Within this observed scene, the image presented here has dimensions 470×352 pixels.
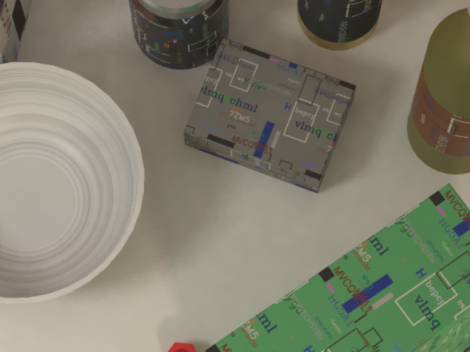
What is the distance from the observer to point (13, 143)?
1.260 metres

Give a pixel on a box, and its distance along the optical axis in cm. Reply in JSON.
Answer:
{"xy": [269, 114], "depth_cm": 124.0}

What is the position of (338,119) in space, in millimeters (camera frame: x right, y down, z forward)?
(64, -35, 1239)

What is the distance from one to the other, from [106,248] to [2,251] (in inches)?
2.73

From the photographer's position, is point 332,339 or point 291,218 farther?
point 291,218

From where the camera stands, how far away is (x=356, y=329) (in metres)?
1.024

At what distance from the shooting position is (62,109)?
1248mm

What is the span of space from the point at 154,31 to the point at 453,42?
202mm

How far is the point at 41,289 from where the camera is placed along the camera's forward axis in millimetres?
1213

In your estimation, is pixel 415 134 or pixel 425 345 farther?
pixel 415 134

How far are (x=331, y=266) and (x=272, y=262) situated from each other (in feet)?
0.700

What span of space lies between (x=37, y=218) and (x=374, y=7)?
0.805 feet

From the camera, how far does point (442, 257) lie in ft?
3.392

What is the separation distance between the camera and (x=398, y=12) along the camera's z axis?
128.9 centimetres

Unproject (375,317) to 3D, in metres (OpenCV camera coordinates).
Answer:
(0.072, 0.072, 1.025)

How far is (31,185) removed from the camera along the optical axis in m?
1.254

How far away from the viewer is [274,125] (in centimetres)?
123.8
